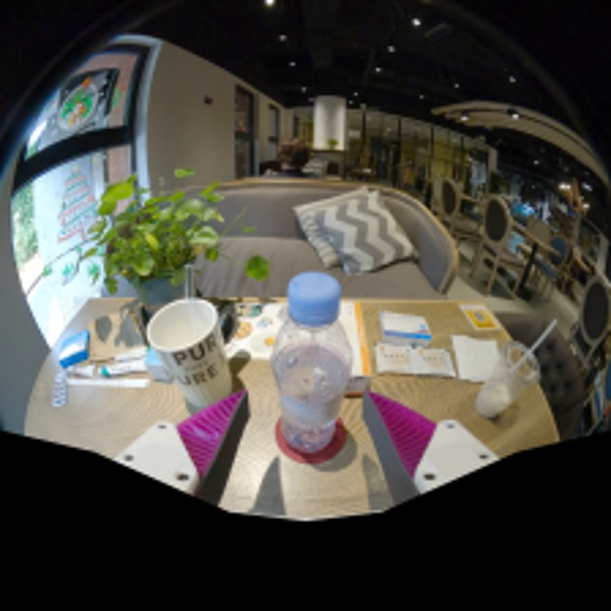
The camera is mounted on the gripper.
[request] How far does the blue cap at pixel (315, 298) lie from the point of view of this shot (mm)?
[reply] ~135 millimeters
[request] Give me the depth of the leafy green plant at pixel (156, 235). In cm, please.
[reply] ~31.1 centimeters
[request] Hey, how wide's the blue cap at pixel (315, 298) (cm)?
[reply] ~2.9 centimeters
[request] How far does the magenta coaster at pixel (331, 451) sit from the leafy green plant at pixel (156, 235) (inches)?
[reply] ~15.7 inches
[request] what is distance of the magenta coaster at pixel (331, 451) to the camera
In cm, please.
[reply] ~25.2 centimeters
